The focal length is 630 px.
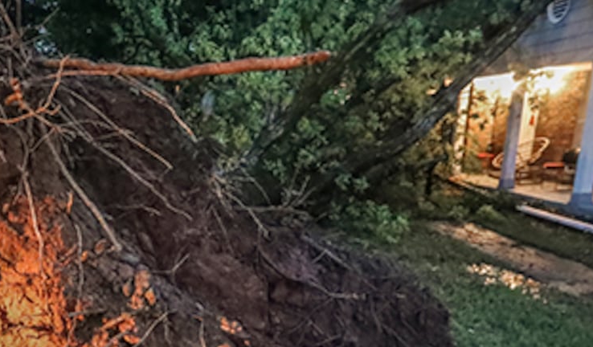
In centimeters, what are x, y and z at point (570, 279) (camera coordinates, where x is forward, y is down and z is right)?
(855, 131, 317)

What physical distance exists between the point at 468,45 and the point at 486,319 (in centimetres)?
510

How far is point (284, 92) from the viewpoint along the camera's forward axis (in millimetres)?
7962

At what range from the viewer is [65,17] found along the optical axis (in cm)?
995

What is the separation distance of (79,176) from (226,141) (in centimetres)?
454

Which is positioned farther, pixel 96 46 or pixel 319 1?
pixel 96 46

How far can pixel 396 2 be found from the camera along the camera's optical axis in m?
8.16

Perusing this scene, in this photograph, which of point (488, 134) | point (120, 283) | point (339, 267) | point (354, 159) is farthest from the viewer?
point (488, 134)

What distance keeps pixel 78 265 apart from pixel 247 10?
21.2 feet

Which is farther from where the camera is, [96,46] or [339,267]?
[96,46]

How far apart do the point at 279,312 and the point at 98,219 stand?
4.66 feet

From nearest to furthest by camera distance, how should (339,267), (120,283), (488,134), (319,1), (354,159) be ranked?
(120,283)
(339,267)
(319,1)
(354,159)
(488,134)

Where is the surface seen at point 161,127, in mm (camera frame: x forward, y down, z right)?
(4085, -303, -879)

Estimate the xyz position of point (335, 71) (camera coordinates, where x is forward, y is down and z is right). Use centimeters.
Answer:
(832, -124, 40)

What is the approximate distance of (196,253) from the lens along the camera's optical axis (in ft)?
12.4

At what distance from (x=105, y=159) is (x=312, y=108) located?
5.22 metres

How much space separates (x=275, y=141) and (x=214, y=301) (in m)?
4.94

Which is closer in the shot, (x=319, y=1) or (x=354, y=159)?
(x=319, y=1)

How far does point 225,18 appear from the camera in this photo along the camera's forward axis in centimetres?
870

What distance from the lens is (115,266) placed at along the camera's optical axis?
3074 mm

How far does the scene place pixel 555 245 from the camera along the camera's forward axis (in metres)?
10.3

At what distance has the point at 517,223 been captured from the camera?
12002mm

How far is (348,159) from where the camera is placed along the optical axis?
374 inches
